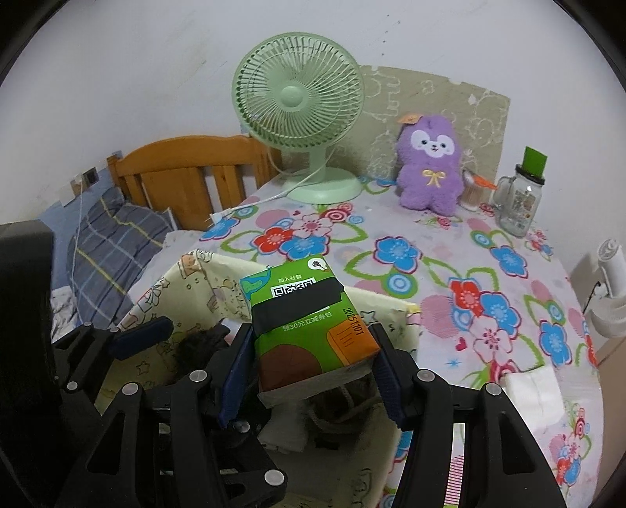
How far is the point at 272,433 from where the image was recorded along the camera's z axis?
14.3 cm

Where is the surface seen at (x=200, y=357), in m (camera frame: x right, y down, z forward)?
(-0.082, 0.067, 0.158)

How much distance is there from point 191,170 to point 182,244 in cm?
32.5

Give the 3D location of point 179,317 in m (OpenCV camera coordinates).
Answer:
(-0.117, 0.044, 0.189)

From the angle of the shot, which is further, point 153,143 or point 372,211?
point 153,143

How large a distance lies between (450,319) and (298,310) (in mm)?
217

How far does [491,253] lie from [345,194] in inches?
11.78

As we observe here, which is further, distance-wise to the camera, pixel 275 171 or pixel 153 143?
pixel 153 143

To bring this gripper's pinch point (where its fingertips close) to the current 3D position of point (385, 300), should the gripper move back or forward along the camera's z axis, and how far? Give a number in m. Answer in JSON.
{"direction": "forward", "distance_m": 0.021}

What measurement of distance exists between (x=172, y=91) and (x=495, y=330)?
98.8cm

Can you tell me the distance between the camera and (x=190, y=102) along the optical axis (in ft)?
1.79

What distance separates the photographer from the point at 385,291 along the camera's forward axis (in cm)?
28.4

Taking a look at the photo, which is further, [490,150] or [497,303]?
[490,150]

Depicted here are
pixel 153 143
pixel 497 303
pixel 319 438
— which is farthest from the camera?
pixel 153 143

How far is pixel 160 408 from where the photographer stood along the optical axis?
0.194 ft

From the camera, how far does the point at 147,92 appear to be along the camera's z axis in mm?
542

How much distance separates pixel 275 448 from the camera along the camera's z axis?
0.14m

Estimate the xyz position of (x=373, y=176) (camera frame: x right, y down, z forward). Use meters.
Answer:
(0.155, -0.229, 0.560)

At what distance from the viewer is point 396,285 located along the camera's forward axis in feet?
0.95

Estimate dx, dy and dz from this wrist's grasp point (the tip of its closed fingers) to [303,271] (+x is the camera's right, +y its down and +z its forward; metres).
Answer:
(-0.005, -0.035, 0.002)

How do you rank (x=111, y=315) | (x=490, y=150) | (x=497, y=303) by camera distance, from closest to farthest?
(x=497, y=303)
(x=490, y=150)
(x=111, y=315)

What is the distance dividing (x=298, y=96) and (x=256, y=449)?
388 mm

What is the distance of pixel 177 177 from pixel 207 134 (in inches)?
8.58

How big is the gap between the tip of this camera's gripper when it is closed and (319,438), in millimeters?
92

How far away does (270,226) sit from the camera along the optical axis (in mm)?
404

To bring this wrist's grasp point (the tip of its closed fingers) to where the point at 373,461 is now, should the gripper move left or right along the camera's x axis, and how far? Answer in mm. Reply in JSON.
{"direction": "right", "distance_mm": 28}

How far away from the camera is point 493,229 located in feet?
1.26
